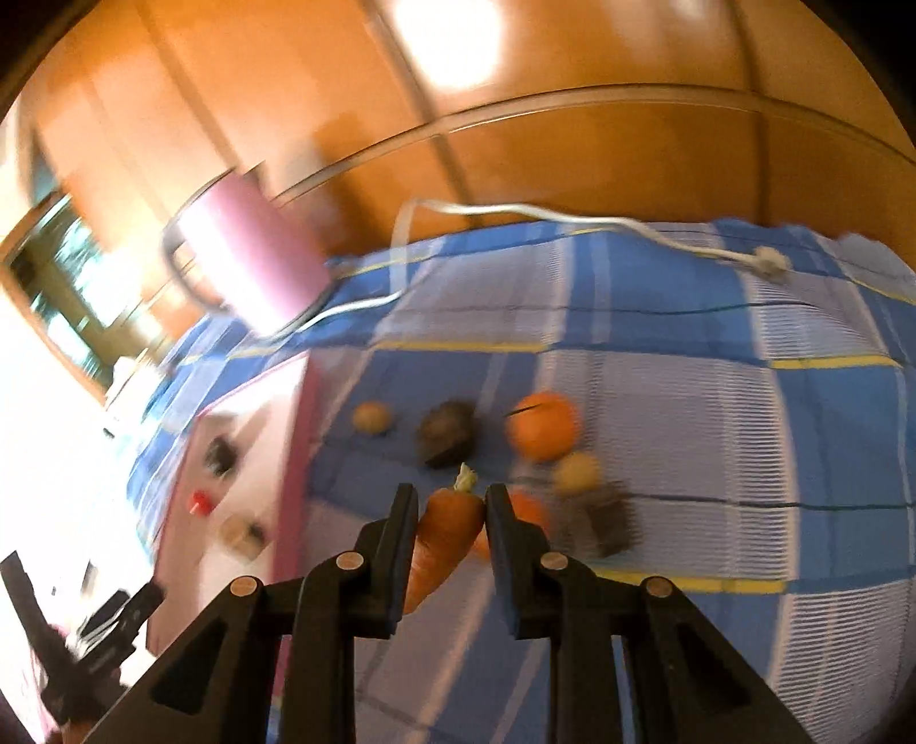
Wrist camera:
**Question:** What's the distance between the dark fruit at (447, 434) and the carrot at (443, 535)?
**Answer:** 4.3 inches

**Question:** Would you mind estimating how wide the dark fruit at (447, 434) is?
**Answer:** 1.6 inches

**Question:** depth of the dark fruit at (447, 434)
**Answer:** 8.3 inches

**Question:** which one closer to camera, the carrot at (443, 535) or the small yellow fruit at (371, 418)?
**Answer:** The carrot

